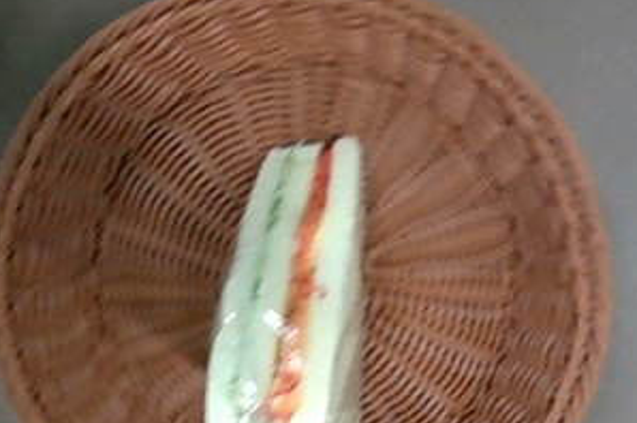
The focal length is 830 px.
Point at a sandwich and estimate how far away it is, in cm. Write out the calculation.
Position in the image: (287, 298)
Edge pixels: (221, 297), (360, 300)
Size in pixels = sqrt((360 - 221)**2 + (300 - 297)**2) = 139 px
Physical size ~ 5.9 cm
Distance from the camera = focal length * physical size / size in pixels = 830 * 5.9 / 139 = 35.2 cm
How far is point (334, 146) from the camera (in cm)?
38.8
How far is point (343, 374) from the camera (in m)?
0.34
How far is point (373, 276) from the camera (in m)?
0.41
